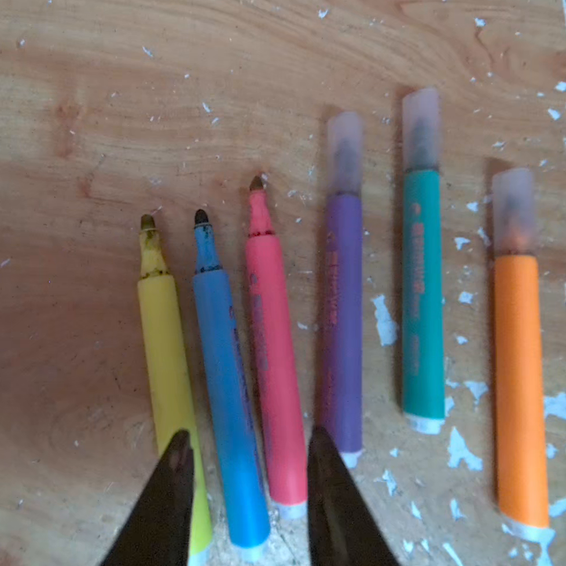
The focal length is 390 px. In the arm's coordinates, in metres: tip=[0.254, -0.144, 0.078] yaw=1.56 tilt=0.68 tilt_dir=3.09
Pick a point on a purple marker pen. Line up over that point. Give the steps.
Purple marker pen: pixel (343, 129)
Spot straight below the gripper: (233, 404)
Error right in the picture ≈ 0.048 m
Error up in the picture ≈ 0.106 m
Picture right, in the arm's axes = (cos(yaw), sin(yaw)) = (cos(1.56), sin(1.56)) = (0.011, 1.000)
Picture up, in the arm's axes = (-sin(yaw), cos(yaw)) = (-1.000, 0.011)
Move = error right × picture right + error up × picture up = 0.048 × (0.011, 1.000) + 0.106 × (-1.000, 0.011) = (-0.105, 0.049) m
Goal = tip + move = (0.254, -0.144) + (-0.105, 0.049) = (0.149, -0.095) m
Distance to move = √((-0.105)² + 0.049²) = 0.116 m
Already lined up (within 0.02 m)? 0.116 ≥ 0.02, so no
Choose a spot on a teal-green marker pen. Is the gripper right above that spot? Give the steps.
Teal-green marker pen: pixel (424, 358)
Spot straight below the gripper: (233, 404)
Error right in the picture ≈ 0.075 m
Error up in the picture ≈ 0.016 m
Picture right, in the arm's axes = (cos(yaw), sin(yaw)) = (cos(1.56), sin(1.56)) = (0.011, 1.000)
Picture up, in the arm's axes = (-sin(yaw), cos(yaw)) = (-1.000, 0.011)
Move = error right × picture right + error up × picture up = 0.075 × (0.011, 1.000) + 0.016 × (-1.000, 0.011) = (-0.015, 0.075) m
Goal = tip + move = (0.254, -0.144) + (-0.015, 0.075) = (0.239, -0.069) m
Distance to move = √((-0.015)² + 0.075²) = 0.076 m
Lined up (within 0.02 m)? 0.076 ≥ 0.02, so no
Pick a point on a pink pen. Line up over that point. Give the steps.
Pink pen: pixel (285, 437)
Spot straight below the gripper: (233, 404)
Error right in the picture ≈ 0.019 m
Error up in the picture ≈ -0.012 m
Picture right, in the arm's axes = (cos(yaw), sin(yaw)) = (cos(1.56), sin(1.56)) = (0.011, 1.000)
Picture up, in the arm's axes = (-sin(yaw), cos(yaw)) = (-1.000, 0.011)
Move = error right × picture right + error up × picture up = 0.019 × (0.011, 1.000) + (-0.012) × (-1.000, 0.011) = (0.012, 0.019) m
Goal = tip + move = (0.254, -0.144) + (0.012, 0.019) = (0.266, -0.125) m
Distance to move = √(0.012² + 0.019²) = 0.022 m
Already lined up (within 0.02 m)? 0.022 ≥ 0.02, so no
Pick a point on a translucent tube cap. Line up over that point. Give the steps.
Translucent tube cap: pixel (513, 184)
Spot straight below the gripper: (233, 404)
Error right in the picture ≈ 0.123 m
Error up in the picture ≈ 0.083 m
Picture right, in the arm's axes = (cos(yaw), sin(yaw)) = (cos(1.56), sin(1.56)) = (0.011, 1.000)
Picture up, in the arm's axes = (-sin(yaw), cos(yaw)) = (-1.000, 0.011)
Move = error right × picture right + error up × picture up = 0.123 × (0.011, 1.000) + 0.083 × (-1.000, 0.011) = (-0.082, 0.124) m
Goal = tip + move = (0.254, -0.144) + (-0.082, 0.124) = (0.172, -0.020) m
Distance to move = √((-0.082)² + 0.124²) = 0.149 m
Already lined up (within 0.02 m)? 0.149 ≥ 0.02, so no
